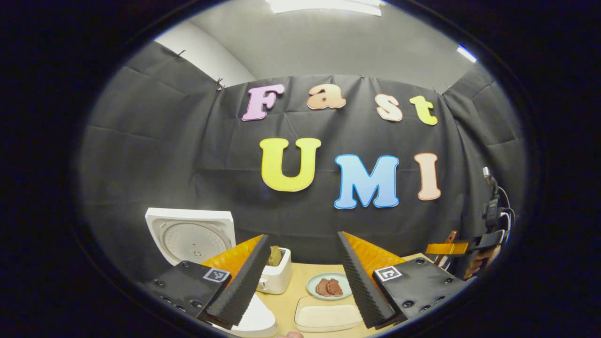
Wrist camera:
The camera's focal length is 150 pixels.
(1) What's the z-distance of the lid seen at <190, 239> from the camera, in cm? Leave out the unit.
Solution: 29.3
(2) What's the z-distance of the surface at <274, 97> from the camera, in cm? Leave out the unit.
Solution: 93.5
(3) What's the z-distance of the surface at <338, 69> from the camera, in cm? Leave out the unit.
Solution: 176.9
